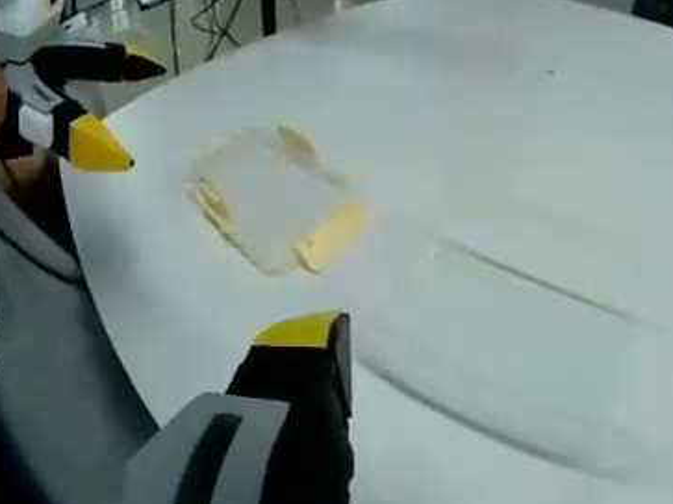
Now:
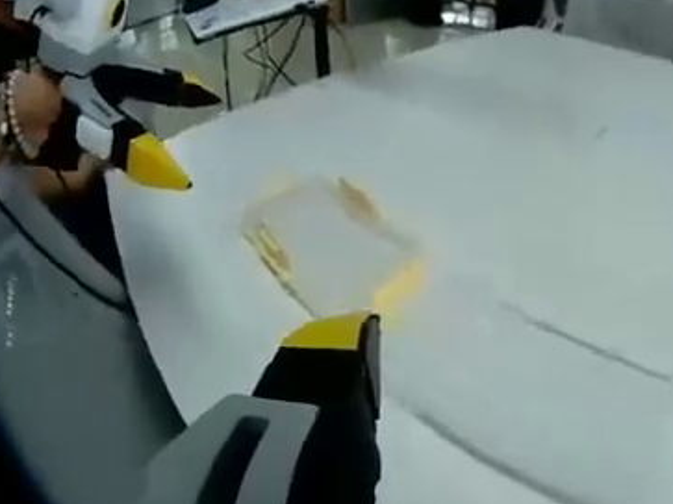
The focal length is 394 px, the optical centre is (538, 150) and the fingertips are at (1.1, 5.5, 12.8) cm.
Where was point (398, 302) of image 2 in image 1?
[337, 241]
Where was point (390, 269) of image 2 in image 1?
[329, 209]
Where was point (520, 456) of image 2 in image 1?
[478, 403]
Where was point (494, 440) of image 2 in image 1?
[449, 387]
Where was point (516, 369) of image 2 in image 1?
[465, 309]
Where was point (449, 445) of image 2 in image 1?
[405, 397]
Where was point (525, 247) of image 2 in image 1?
[470, 186]
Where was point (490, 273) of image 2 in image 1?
[435, 214]
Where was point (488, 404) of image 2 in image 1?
[438, 348]
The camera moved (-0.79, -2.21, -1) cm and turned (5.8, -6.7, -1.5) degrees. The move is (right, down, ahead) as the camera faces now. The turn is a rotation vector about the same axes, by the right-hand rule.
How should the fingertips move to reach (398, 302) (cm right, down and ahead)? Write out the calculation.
Match in image 1: (337, 241)
Lens distortion: too large to triangulate
Depth ≈ 26.2 cm
Right of the camera ≈ -10.3 cm
Down from the camera ≈ 11.2 cm
From the fingertips = (right, down, depth) - fingertips = (-10.3, 11.2, 26.2) - (1.1, 5.5, 12.8) = (-11.4, 5.7, 13.4) cm
Would the fingertips close on that exact spot? no
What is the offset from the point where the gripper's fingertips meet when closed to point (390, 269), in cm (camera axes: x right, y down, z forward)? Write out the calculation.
Match in image 1: (329, 209)
Lens distortion: too large to triangulate
Depth ≈ 28.9 cm
Right of the camera ≈ -11.9 cm
Down from the camera ≈ 9.5 cm
From the fingertips = (right, down, depth) - fingertips = (-11.9, 9.5, 28.9) - (1.1, 5.5, 12.8) = (-13.0, 4.0, 16.1) cm
Would the fingertips close on that exact spot? no
